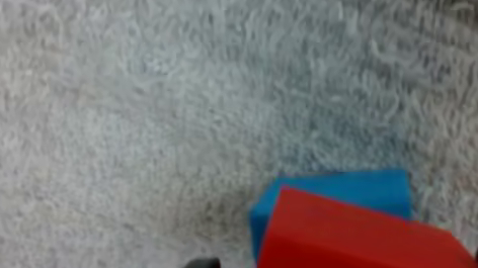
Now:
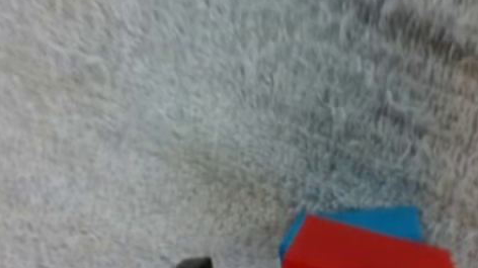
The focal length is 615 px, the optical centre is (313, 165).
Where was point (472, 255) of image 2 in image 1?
[466, 221]
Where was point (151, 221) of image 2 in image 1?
[114, 188]
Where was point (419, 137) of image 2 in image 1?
[408, 91]
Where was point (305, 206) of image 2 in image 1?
[282, 169]
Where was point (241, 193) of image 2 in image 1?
[212, 155]
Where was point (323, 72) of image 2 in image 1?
[300, 20]
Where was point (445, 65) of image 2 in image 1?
[436, 11]
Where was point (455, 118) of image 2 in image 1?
[447, 71]
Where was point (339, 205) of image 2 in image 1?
[320, 168]
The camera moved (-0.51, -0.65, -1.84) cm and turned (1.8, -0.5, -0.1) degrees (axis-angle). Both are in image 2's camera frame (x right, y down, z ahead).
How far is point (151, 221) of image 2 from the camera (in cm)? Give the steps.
Same point in image 1: (114, 188)
Lens distortion: small
Without the rotation = (114, 188) rotated by (-1.8, 0.5, 0.1) degrees = (120, 207)
Shift in x = 120 - 151 = -31 px
Pixels from centre = 120 - 313 = -193 px
Depth = (focal length · move right - pixels from centre · move ahead) / shift = (615 · (-0.51) - (-193) · (-1.84)) / (-31) = (-313.65 - 355.12) / (-31) = -668.77 / (-31) = 21.6 cm
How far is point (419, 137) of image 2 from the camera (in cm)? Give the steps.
Same point in image 1: (408, 91)
Lens distortion: small
Without the rotation = (408, 91) rotated by (-1.8, 0.5, 0.1) degrees = (413, 111)
Shift in y = 111 - 137 = -26 px
Pixels from centre = 111 - 165 = -54 px
Depth = (focal length · move down - pixels from centre · move ahead) / shift = (615 · (-0.65) - (-54) · (-1.84)) / (-26) = (-399.75 - 99.36) / (-26) = -499.11 / (-26) = 19.2 cm
